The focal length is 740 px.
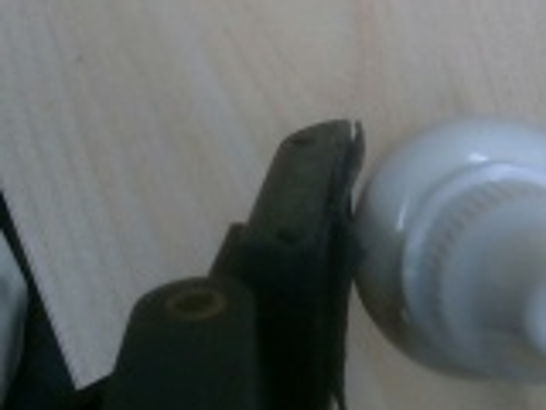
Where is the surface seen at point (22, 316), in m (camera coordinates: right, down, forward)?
(-0.071, 0.031, 0.232)

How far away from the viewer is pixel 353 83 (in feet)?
0.43

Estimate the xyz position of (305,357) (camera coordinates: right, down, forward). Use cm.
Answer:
(0.4, 1.5, 7.7)

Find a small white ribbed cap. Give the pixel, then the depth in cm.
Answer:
[493,247], 7.2 cm

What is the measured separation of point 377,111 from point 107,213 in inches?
2.01

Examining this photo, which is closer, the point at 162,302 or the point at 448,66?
the point at 162,302

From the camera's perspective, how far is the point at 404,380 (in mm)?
134

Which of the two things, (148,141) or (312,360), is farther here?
(148,141)

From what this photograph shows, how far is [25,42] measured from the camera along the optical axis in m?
0.14

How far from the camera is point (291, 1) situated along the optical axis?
131mm

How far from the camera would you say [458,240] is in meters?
0.07

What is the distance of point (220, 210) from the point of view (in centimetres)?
13.6

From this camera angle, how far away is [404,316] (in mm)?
81

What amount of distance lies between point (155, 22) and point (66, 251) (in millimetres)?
43

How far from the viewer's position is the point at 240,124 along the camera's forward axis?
0.440 feet

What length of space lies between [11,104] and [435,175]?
8.6cm

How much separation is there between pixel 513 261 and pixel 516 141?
0.02 meters
